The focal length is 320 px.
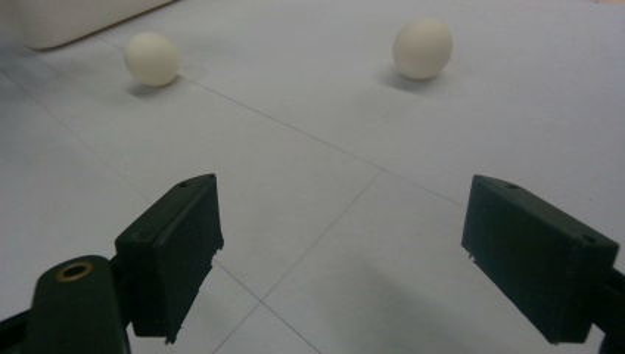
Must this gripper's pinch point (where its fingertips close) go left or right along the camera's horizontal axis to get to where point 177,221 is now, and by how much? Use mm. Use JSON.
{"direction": "left", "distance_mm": 39}

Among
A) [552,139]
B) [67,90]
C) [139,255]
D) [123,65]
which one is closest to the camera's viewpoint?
[139,255]

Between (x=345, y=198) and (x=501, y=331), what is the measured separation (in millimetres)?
84

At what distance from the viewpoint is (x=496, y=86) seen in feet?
0.718

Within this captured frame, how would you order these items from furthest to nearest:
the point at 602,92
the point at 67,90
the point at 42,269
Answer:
1. the point at 67,90
2. the point at 602,92
3. the point at 42,269

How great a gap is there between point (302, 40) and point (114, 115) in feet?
0.565

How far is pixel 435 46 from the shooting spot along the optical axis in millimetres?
206

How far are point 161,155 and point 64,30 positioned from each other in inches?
9.68

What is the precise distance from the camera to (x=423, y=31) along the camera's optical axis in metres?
0.206

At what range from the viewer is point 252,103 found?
23.1 centimetres

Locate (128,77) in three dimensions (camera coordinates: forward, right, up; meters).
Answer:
(0.278, -0.160, 0.088)

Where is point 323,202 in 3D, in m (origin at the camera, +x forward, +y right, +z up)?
(0.163, 0.006, -0.013)

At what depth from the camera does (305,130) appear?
0.205 m

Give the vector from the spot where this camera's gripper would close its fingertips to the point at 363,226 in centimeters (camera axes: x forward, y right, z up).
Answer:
(3.9, 1.6, -1.5)

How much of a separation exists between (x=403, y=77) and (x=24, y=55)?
1.259ft

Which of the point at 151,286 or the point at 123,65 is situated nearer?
the point at 151,286

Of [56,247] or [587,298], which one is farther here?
[56,247]

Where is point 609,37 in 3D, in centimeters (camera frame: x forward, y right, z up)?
(25.0, 23.4, 11.0)

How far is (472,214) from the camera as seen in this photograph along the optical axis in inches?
3.66

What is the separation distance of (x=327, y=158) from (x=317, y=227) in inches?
1.90

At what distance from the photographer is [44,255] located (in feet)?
0.512

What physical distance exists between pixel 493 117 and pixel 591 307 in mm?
158

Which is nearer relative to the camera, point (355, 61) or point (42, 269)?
point (42, 269)

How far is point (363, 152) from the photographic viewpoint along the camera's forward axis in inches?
7.31

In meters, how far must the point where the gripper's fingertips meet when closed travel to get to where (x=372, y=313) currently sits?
0.048

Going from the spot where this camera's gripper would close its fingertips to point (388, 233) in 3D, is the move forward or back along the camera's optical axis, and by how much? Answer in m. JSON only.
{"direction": "forward", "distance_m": 0.035}

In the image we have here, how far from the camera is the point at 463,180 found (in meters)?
0.164
